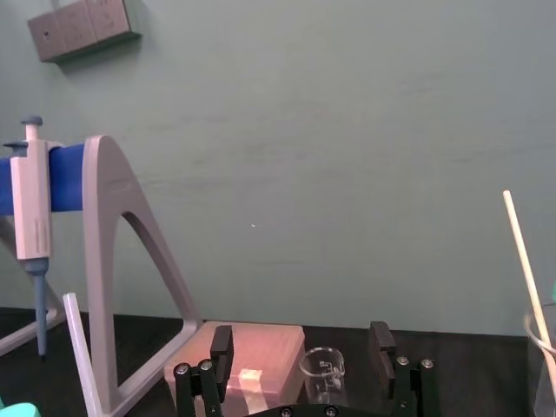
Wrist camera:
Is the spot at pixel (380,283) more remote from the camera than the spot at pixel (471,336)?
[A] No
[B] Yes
[B] Yes
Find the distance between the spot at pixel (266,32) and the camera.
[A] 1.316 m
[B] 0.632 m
[B] 0.632 m
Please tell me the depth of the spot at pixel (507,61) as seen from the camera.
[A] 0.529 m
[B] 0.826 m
[A] 0.529 m
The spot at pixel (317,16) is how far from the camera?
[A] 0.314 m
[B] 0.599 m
[B] 0.599 m
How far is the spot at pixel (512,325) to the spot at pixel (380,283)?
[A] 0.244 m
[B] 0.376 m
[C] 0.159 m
[A] 0.244 m
